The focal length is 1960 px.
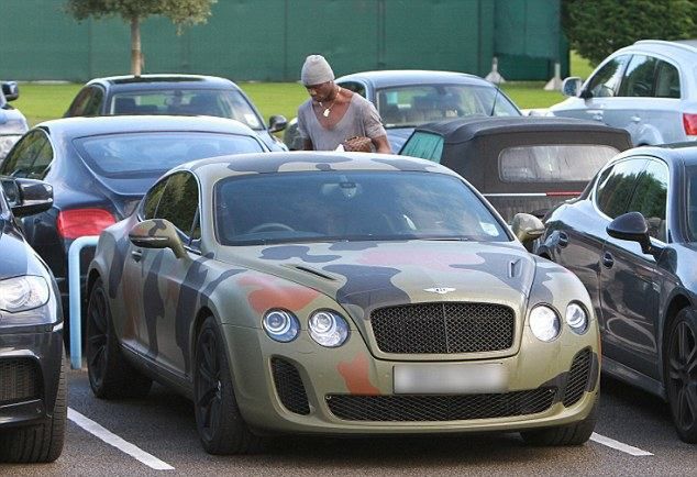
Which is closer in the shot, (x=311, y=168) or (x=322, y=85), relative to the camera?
(x=311, y=168)

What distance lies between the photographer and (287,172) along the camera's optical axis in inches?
389

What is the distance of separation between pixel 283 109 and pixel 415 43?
16.0 meters

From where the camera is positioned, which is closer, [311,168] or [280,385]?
[280,385]

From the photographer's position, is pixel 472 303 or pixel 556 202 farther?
pixel 556 202

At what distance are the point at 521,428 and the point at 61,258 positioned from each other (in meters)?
4.82

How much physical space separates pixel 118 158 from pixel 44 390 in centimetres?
511

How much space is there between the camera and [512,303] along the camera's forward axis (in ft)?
27.8

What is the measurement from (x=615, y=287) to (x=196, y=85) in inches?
432

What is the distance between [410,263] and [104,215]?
13.5 ft

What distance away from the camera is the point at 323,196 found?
9.70 meters

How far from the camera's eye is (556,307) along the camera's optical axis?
864cm

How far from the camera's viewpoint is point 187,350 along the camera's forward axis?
9.21 m

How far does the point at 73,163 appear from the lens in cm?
1317

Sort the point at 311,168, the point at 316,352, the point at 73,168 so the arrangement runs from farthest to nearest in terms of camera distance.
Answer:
the point at 73,168 → the point at 311,168 → the point at 316,352

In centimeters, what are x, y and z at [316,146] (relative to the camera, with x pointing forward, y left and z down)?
(1348, 22, -63)

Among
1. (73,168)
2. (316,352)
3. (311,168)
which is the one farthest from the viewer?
(73,168)

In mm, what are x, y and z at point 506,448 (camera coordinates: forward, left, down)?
(9016, -725, 968)

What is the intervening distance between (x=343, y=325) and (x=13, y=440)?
5.09 ft

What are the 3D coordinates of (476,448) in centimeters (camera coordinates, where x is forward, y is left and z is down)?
(902, -59, 97)

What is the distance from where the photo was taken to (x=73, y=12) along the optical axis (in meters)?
37.7

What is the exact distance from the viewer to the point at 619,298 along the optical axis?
408 inches

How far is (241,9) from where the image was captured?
179ft
